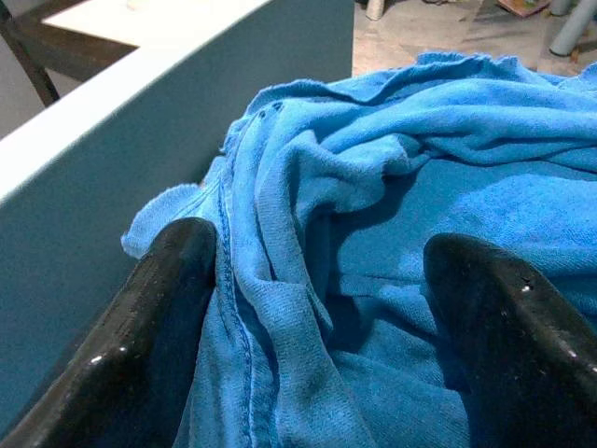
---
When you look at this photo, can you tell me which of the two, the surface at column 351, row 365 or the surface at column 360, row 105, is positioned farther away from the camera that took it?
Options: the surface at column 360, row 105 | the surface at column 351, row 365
the surface at column 360, row 105
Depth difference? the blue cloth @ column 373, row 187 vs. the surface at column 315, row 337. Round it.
3 cm
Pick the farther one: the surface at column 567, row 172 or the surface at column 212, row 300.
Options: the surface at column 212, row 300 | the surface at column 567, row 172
the surface at column 567, row 172
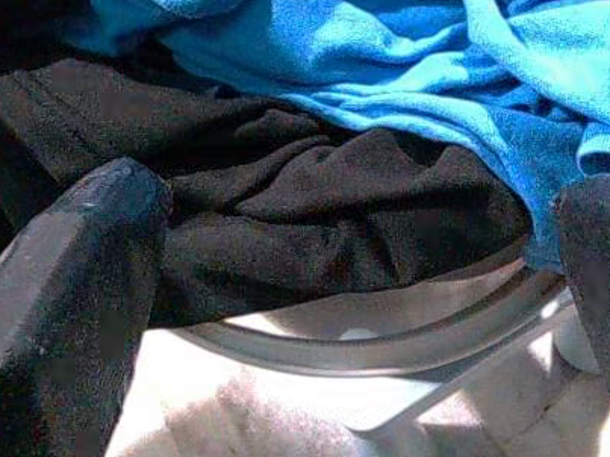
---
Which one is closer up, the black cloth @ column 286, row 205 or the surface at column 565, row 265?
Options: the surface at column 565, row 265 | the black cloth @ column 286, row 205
the surface at column 565, row 265
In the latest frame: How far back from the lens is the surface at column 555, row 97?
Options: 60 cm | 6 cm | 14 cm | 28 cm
14 cm
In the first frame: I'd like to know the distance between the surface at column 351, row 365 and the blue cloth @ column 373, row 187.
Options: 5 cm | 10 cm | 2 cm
5 cm
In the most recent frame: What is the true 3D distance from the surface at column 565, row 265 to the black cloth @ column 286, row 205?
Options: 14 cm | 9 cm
9 cm
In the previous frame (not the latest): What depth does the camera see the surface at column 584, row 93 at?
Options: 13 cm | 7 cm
13 cm
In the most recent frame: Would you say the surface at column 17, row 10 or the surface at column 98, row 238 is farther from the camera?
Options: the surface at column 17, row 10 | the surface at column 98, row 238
the surface at column 17, row 10
